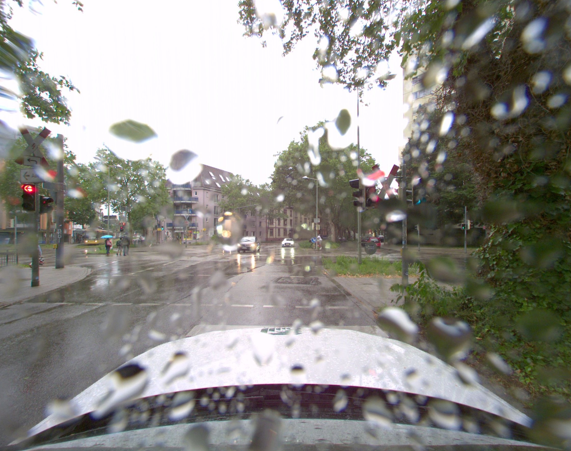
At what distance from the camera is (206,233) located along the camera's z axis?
53619 mm

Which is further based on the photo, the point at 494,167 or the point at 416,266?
the point at 494,167

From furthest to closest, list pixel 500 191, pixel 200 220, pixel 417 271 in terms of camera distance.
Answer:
1. pixel 200 220
2. pixel 500 191
3. pixel 417 271

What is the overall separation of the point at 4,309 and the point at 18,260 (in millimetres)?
11419

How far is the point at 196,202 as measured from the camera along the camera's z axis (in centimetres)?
5292

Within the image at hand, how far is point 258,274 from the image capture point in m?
9.30

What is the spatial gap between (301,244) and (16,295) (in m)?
28.1

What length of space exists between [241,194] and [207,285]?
156ft

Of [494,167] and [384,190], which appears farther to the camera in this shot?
[494,167]

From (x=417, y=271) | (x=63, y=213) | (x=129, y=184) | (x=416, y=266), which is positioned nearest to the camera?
(x=63, y=213)

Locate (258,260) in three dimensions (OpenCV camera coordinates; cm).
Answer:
(-153, 200, 1390)

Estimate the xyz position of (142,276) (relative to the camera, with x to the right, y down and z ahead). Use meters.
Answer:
(-5.37, 1.91, 9.02)

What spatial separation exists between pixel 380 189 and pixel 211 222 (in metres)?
51.6

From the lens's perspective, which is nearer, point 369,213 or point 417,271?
point 369,213

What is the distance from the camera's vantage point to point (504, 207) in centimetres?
2513

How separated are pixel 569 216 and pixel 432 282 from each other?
32089 millimetres

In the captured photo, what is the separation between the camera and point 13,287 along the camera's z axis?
7.16m

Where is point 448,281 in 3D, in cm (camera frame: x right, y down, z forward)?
(291, 99, 447)

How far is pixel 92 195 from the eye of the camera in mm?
30303

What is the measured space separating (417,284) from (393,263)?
2822 mm

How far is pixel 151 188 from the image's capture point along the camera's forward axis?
3617cm

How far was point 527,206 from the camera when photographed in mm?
25072

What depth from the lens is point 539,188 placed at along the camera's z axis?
2520 centimetres
